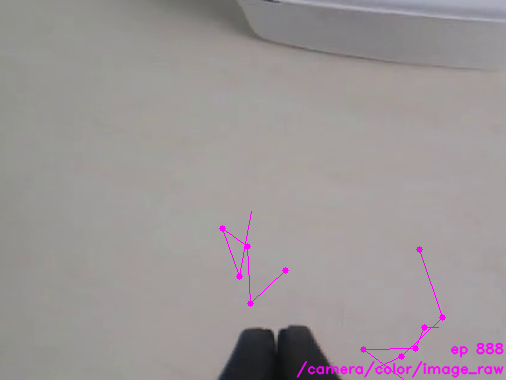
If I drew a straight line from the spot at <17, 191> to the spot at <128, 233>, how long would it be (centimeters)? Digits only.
9
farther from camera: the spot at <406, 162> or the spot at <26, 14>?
spot at <26, 14>
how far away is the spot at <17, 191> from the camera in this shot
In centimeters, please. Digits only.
41
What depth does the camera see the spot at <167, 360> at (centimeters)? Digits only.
34
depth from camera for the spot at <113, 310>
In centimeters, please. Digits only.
36
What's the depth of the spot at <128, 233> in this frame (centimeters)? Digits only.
38
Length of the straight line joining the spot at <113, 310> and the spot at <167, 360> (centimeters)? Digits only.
5
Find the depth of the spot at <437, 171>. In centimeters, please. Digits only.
34
